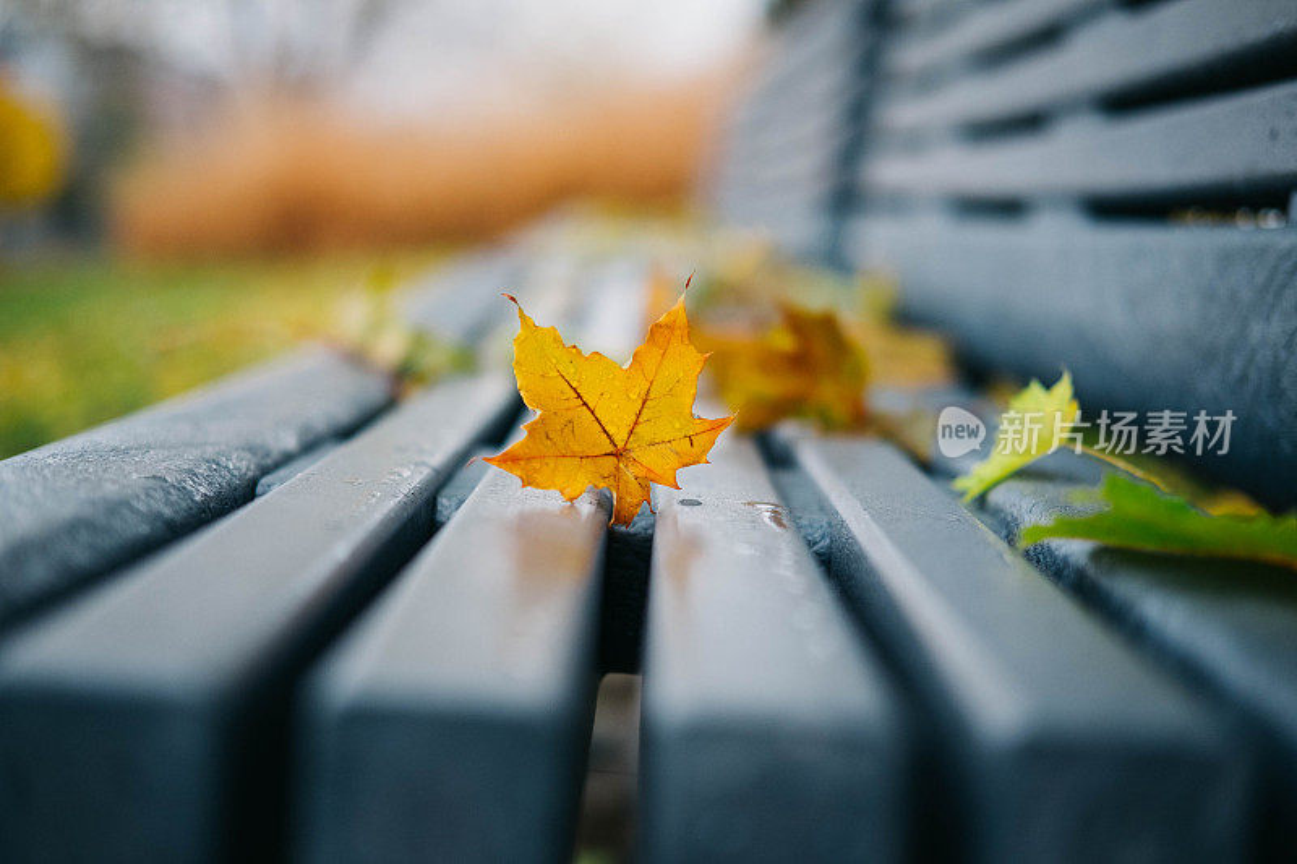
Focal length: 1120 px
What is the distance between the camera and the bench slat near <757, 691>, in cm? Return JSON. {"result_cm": 26.5}
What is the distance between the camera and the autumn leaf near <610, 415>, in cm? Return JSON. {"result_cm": 36.8}
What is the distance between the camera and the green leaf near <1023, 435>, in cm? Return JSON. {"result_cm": 41.0}
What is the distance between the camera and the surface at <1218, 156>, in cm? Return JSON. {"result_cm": 51.3}
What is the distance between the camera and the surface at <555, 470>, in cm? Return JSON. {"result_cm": 36.8}
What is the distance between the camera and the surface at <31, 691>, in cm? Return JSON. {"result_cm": 25.0}
